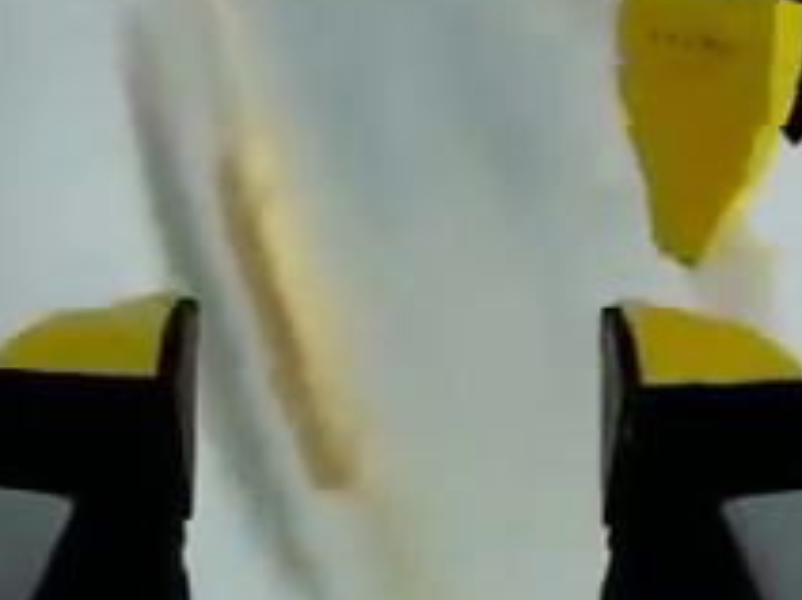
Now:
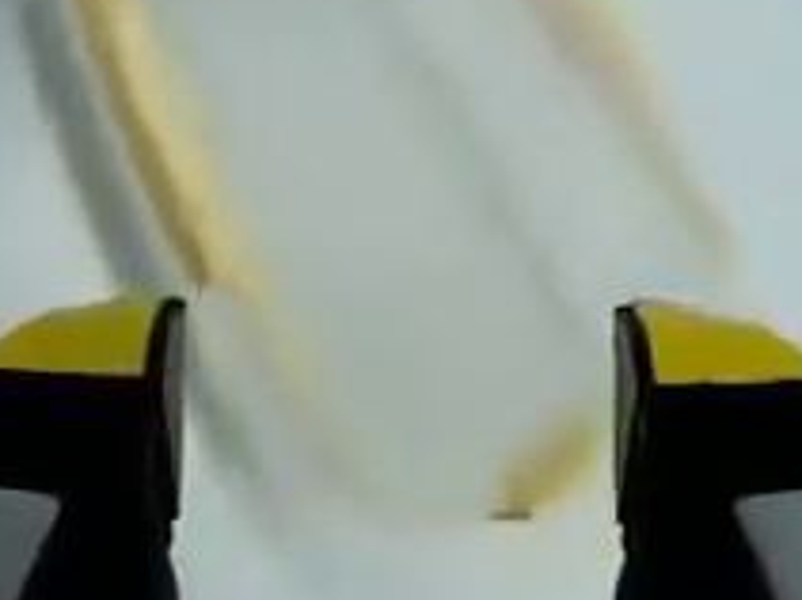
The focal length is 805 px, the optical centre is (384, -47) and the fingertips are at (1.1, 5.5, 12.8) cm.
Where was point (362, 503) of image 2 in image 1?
out of view
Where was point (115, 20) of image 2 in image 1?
[243, 154]
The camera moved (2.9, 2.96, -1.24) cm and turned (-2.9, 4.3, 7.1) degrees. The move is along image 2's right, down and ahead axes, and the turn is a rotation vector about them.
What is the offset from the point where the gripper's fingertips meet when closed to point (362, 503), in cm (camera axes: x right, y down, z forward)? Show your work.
Same point in image 1: out of view, so can't triangulate
Estimated depth ~ 15.9 cm
Right of the camera ~ -0.5 cm
Down from the camera ~ 13.1 cm
Offset = (right, down, depth) - fingertips = (-0.5, 13.1, 15.9) - (1.1, 5.5, 12.8) = (-1.6, 7.6, 3.1) cm
Between the fingers? no
